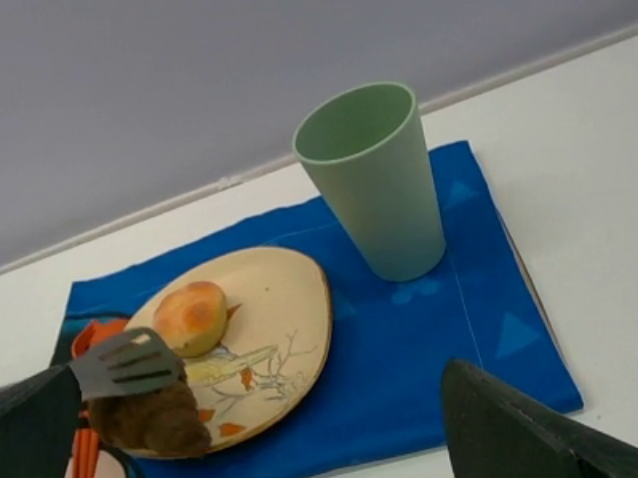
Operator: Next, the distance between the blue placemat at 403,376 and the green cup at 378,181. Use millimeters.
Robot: Just about 127 millimeters.
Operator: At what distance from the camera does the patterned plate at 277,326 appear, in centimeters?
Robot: 48.7 centimeters from the camera.
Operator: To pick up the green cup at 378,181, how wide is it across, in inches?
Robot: I'd put it at 2.9 inches.
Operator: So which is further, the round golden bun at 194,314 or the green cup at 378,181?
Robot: It would be the round golden bun.
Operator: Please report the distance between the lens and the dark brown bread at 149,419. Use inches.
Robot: It's roughly 15.8 inches from the lens.
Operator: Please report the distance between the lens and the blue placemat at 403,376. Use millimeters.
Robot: That's 413 millimeters.
